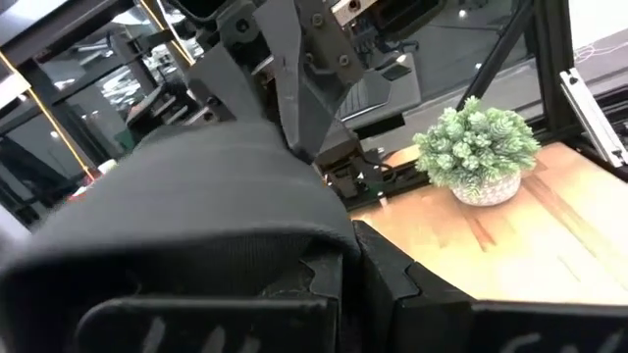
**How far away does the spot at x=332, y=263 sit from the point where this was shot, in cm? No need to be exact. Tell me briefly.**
About 7 cm from the camera.

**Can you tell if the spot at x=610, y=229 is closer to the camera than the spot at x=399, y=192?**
yes

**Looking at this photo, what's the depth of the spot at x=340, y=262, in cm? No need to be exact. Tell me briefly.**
The camera is 7 cm from the spot at x=340, y=262.

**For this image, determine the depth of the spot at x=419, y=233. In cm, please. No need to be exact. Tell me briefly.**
Its depth is about 49 cm.

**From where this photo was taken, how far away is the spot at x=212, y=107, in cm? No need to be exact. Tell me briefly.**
About 17 cm.

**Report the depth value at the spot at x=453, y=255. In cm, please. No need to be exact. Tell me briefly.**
Looks like 42 cm.

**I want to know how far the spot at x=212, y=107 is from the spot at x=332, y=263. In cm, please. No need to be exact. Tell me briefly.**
My estimate is 13 cm.

